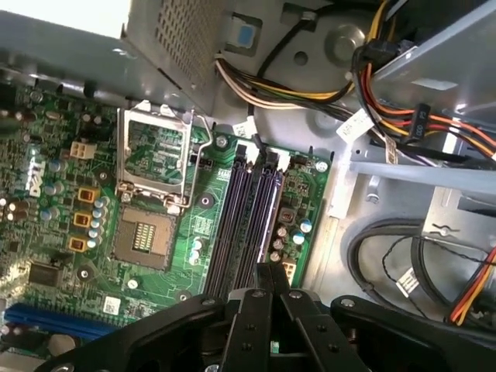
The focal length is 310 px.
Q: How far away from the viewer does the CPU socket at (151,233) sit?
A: 22.2 cm.
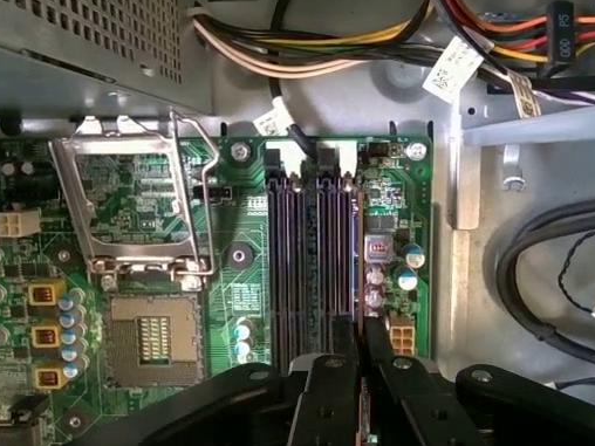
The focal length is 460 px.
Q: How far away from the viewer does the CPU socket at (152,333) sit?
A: 19.9 cm.
